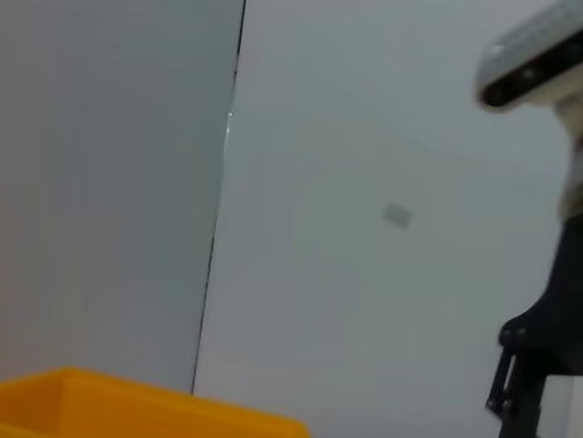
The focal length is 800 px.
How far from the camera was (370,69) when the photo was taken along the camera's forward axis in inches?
35.13

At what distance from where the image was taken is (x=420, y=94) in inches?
34.65

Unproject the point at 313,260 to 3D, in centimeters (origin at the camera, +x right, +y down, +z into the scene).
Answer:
(2.4, 4.7, 89.7)

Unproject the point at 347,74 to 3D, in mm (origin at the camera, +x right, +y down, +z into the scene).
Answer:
(62, -160, 897)

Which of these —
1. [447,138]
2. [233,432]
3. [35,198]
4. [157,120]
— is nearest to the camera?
[233,432]

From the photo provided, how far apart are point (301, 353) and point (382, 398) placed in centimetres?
10.0

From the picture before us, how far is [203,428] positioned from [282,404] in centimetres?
37.4

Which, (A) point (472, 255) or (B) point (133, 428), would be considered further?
(A) point (472, 255)

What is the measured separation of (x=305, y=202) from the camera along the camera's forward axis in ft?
2.957

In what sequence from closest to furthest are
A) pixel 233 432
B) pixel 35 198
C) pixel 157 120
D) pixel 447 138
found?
pixel 233 432, pixel 35 198, pixel 157 120, pixel 447 138

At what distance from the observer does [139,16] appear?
0.725m

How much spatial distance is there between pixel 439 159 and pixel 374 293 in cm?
16.1

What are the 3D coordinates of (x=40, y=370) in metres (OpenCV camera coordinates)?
(-0.200, 0.121, 0.644)

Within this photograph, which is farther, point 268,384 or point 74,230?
point 268,384

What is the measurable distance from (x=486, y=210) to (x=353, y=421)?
270 millimetres

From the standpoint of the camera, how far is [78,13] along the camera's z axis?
640 millimetres

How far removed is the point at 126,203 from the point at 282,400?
0.305m

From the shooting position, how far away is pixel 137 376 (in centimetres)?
79.3

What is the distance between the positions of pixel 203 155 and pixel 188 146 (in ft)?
0.126

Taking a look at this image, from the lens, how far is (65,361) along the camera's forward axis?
2.211ft

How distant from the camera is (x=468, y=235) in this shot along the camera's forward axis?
864mm

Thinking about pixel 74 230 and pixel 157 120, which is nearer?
pixel 74 230

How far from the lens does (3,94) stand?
0.569 metres
